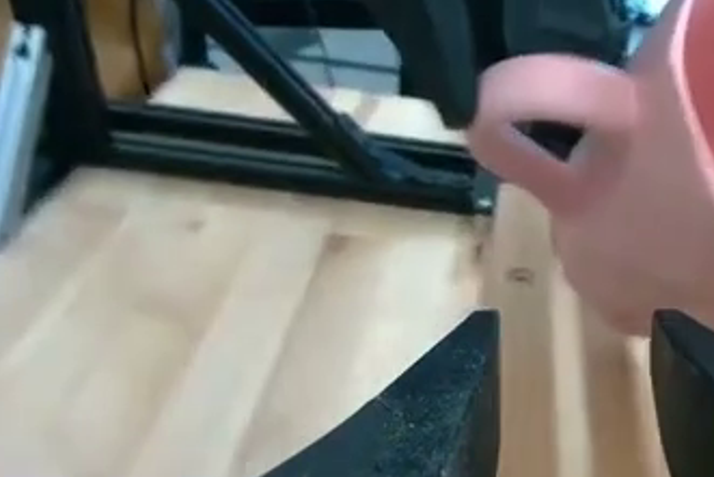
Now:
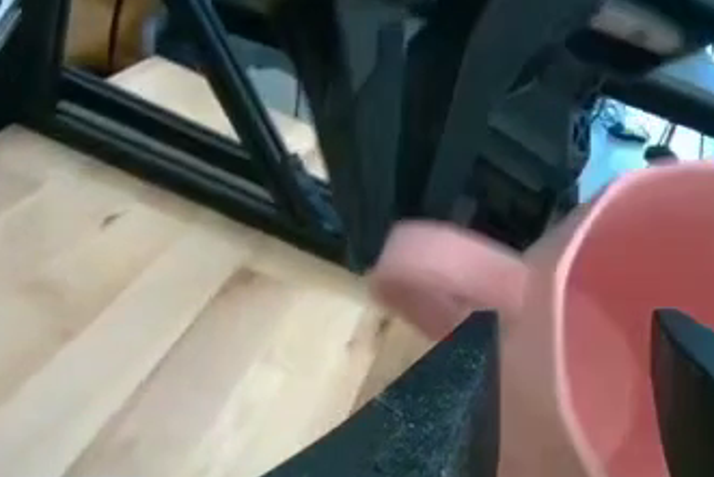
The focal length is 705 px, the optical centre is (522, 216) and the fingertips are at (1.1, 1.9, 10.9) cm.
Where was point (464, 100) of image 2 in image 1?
out of view
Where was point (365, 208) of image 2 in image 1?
[444, 68]
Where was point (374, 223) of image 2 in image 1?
[459, 83]
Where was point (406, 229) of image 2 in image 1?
[496, 69]
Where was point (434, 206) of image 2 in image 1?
[516, 50]
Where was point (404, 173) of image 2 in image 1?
[476, 22]
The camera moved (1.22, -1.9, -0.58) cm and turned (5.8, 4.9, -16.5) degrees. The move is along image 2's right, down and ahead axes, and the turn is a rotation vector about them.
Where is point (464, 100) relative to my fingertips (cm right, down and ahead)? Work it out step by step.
In image 1: out of view, so can't triangulate
Depth by eye ≈ 16.7 cm
Right of the camera = (x - centre x) * depth / focal length = (464 - 522) * 16.7 / 705 = -1.4 cm
Down from the camera = (y - centre y) * depth / focal length = (100 - 216) * 16.7 / 705 = -2.7 cm
From the fingertips = (right, down, depth) - fingertips = (-1.4, -2.7, 16.7) - (1.1, 1.9, 10.9) = (-2.5, -4.6, 5.8) cm
If I closed now, would that point be between the fingertips? no
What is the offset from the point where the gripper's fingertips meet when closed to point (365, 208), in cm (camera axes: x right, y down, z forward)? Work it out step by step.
In image 1: (444, 68)
Lens distortion: small
Corrected for the turn = (444, 68) rotated by (-5.8, -4.9, 16.5) degrees = (420, 115)
Disparity in y = 115 - 208 = -93 px
Pixels from centre = 115 - 216 = -101 px
Depth = (focal length * move down - pixels from centre * move ahead) / disparity = (705 * (-1.9) - (-101) * (-0.58)) / (-93) = (-1339.5 - 58.58) / (-93) = -1398.08 / (-93) = 15.0 cm
Right of the camera = (x - centre x) * depth / focal length = (365 - 522) * 15.0 / 705 = -3.3 cm
Down from the camera = (y - centre y) * depth / focal length = (208 - 216) * 15.0 / 705 = -0.2 cm
From the fingertips = (right, down, depth) - fingertips = (-3.3, -0.2, 15.0) - (1.1, 1.9, 10.9) = (-4.4, -2.1, 4.1) cm
If I closed now, would that point be between the fingertips? no
